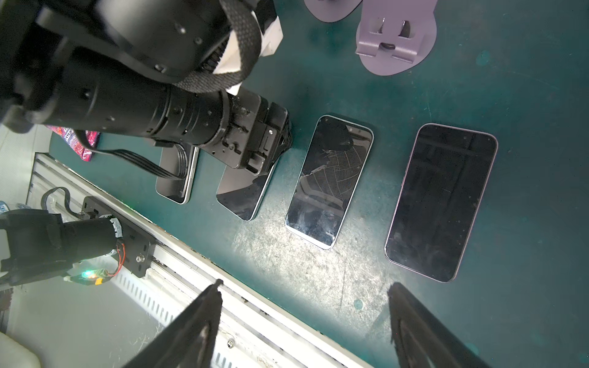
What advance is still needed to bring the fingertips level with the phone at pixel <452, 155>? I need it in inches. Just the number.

5.4

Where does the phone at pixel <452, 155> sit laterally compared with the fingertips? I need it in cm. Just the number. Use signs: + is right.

15.3

